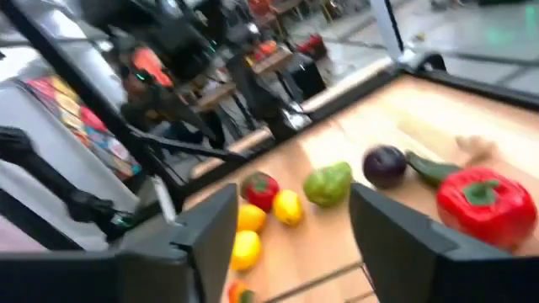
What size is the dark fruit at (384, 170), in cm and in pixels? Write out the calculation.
Actual size ≈ 6.7 cm
Opposite edges: (384, 146), (384, 188)
Size in pixels = 188 - 146 = 42 px
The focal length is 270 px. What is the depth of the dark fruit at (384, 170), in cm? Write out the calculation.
Depth = focal length × actual size / size in pixels = 270 × 6.7 / 42 = 43.1 cm
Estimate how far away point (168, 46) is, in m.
0.307
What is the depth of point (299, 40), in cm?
435.9
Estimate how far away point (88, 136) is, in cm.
323.1
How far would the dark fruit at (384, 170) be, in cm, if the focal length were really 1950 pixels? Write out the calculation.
Depth = focal length × actual size / size in pixels = 1950 × 6.7 / 42 = 311.1 cm
